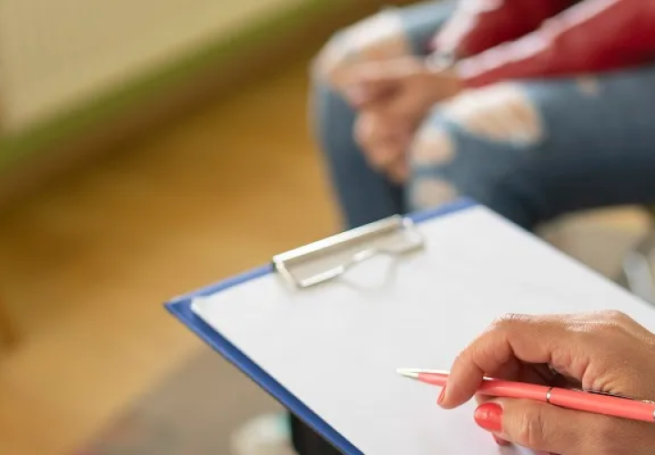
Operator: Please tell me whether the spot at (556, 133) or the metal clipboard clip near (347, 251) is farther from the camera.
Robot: spot at (556, 133)
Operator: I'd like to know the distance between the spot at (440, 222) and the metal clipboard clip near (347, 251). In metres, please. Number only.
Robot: 0.078
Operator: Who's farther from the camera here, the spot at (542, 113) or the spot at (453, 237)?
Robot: spot at (542, 113)
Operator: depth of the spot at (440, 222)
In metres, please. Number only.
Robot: 1.072
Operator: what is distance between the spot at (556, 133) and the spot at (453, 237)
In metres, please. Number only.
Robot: 0.203
